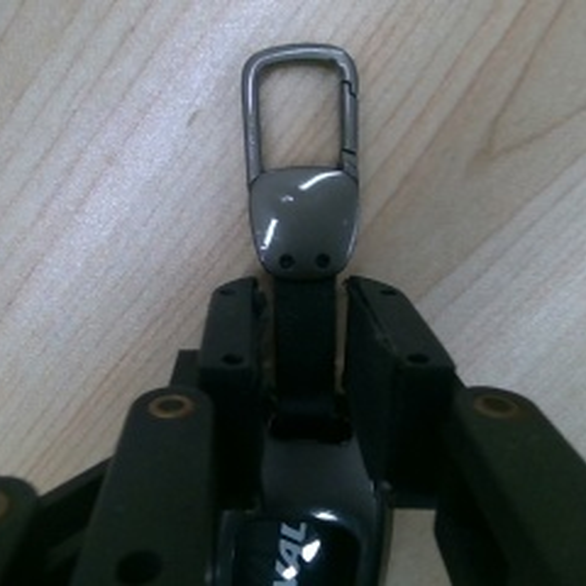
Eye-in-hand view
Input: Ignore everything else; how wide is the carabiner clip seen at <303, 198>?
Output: around 2.0 cm
